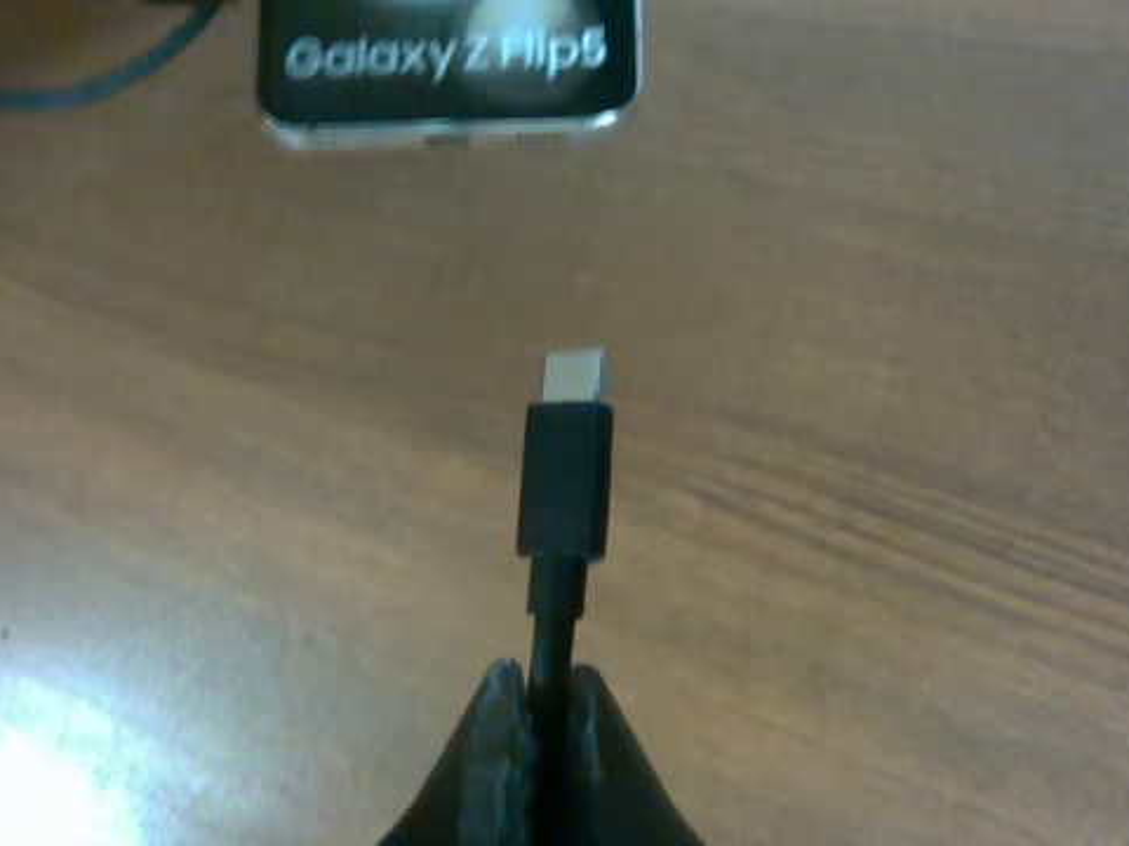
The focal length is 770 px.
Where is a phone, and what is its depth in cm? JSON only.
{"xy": [386, 71], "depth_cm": 14.1}
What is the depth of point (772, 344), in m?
0.33
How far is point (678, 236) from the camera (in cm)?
36.3
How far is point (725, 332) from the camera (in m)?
0.34
